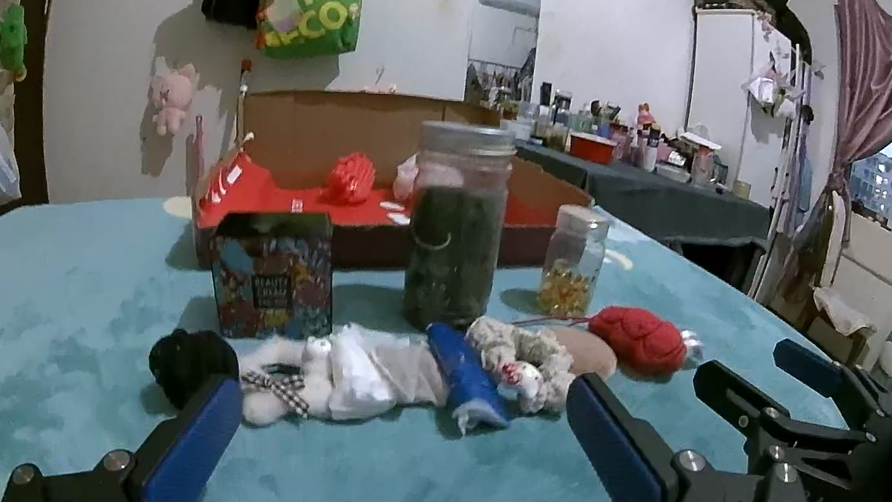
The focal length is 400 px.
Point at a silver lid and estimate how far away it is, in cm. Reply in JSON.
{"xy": [450, 138], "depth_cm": 19.7}
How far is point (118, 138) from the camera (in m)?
1.151
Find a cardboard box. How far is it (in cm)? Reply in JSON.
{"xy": [303, 129], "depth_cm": 49.3}
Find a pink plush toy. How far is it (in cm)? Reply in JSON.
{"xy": [171, 94], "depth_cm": 106.7}
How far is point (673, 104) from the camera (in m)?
1.577
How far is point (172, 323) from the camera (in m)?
0.215
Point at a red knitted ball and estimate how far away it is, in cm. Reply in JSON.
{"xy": [646, 344], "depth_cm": 20.5}
